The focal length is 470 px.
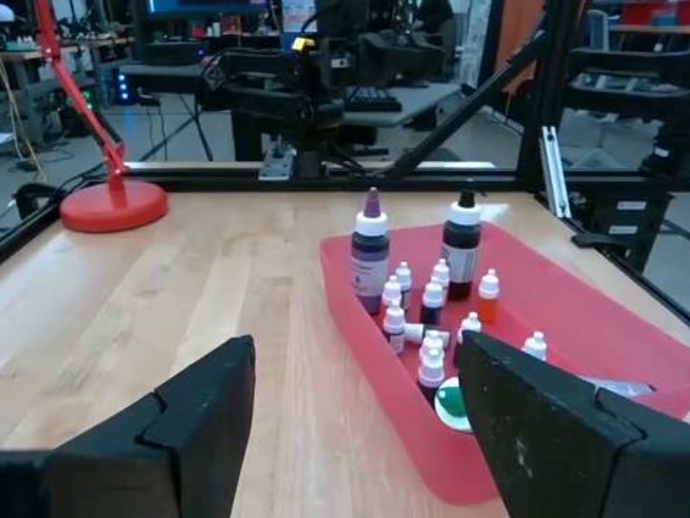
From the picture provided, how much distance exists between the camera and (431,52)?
1.885ft

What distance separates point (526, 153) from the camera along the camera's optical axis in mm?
766

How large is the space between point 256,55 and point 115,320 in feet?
1.513

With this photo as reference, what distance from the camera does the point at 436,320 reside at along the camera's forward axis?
1.416 ft

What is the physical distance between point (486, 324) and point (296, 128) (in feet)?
1.443

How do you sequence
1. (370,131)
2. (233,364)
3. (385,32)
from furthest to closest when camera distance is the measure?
(370,131) > (385,32) > (233,364)

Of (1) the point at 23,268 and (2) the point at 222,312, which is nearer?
(2) the point at 222,312

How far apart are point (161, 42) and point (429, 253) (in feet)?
3.532

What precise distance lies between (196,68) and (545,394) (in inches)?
51.44

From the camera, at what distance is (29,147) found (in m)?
3.230

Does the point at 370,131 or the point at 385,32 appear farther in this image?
the point at 370,131

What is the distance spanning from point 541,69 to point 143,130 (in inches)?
124.48

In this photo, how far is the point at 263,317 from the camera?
17.72 inches

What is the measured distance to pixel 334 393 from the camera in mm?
364

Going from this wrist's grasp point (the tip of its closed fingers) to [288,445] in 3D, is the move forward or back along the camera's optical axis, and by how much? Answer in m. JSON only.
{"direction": "forward", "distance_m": 0.209}

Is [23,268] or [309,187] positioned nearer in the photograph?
[23,268]

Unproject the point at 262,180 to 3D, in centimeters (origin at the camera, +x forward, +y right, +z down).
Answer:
(75.9, -13.7, -12.9)

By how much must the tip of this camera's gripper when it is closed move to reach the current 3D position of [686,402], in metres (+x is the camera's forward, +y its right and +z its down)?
(0.185, 0.204, 0.067)

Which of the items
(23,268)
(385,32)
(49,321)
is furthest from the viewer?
(385,32)

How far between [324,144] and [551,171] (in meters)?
0.351

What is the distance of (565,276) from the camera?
0.395 metres

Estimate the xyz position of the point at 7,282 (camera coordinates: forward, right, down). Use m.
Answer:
(0.486, -0.375, 0.026)

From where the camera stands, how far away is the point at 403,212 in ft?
2.287

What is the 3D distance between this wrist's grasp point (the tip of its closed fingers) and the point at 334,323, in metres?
0.341

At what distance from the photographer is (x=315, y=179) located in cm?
76.7

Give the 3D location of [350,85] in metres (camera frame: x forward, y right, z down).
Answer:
(0.577, 0.005, -0.213)

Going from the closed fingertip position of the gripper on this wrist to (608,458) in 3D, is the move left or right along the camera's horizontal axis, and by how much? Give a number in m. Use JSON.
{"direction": "right", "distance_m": 0.032}
